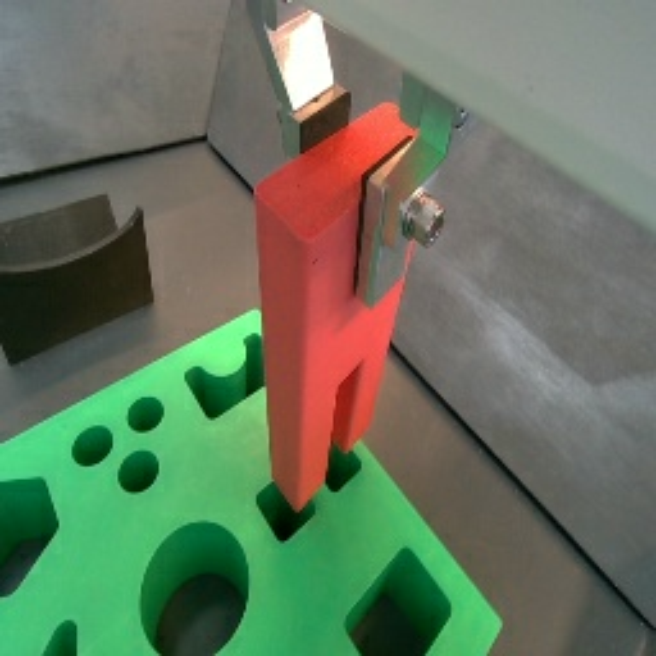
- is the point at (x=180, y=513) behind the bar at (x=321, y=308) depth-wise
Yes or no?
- Yes
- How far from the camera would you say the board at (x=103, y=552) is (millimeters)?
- Estimated at 202 millimeters.
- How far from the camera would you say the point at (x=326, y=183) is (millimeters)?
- It's 118 millimeters away.
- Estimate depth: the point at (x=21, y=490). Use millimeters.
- Roughly 222 millimeters.
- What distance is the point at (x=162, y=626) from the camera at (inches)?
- It's about 9.0 inches away.
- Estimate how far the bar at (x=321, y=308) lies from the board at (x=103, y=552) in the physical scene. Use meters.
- That's roughly 0.161 meters.
